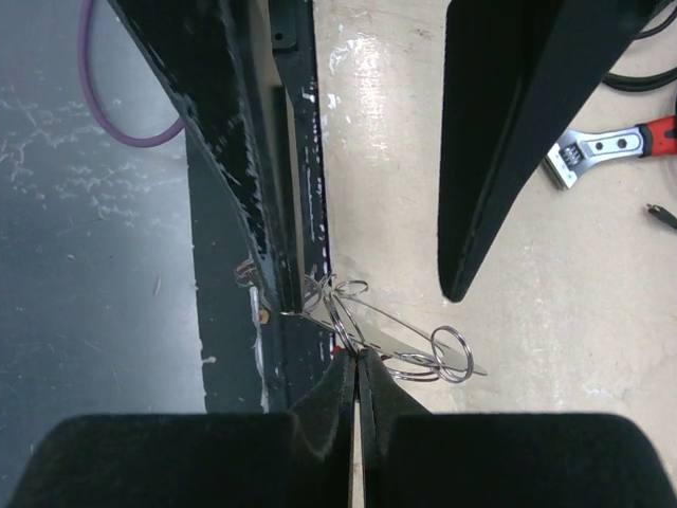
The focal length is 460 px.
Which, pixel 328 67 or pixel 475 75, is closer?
pixel 475 75

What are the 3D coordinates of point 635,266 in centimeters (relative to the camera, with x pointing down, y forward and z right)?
(1.1, 39.3, 26.4)

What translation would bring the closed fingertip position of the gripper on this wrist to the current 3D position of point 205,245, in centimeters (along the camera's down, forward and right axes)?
(-3.5, 24.1, -11.6)

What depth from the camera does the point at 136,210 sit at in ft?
1.275

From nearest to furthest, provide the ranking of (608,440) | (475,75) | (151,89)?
(608,440)
(475,75)
(151,89)

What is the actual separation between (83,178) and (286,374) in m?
0.233

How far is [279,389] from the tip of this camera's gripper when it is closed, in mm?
264

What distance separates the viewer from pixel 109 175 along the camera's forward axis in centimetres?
38.8

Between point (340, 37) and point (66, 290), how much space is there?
1.022 ft

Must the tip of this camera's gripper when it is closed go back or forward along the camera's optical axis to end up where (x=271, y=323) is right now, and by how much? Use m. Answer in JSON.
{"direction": "forward", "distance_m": 0.242}

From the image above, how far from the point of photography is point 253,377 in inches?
15.37

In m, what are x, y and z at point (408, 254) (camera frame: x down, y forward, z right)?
(0.000, 0.394, 0.061)

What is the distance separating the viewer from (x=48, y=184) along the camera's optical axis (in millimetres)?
388

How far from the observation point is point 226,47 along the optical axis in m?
0.068

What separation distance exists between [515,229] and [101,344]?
0.365 metres

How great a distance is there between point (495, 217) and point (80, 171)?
0.387 m

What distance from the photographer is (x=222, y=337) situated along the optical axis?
0.390 metres

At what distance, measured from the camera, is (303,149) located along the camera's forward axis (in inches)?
15.45

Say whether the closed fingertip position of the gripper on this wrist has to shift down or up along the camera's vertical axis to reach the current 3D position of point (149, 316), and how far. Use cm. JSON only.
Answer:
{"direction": "down", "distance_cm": 2.4}

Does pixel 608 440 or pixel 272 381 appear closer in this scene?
pixel 608 440

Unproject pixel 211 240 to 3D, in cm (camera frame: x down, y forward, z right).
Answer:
(-1.1, 38.9, -10.6)

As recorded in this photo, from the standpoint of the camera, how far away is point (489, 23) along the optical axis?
3.08 inches

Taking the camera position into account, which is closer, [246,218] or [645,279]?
[246,218]

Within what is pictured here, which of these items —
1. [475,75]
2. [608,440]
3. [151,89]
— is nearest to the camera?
[608,440]

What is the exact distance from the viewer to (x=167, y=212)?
38.9 centimetres

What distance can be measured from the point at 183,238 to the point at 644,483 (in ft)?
1.280
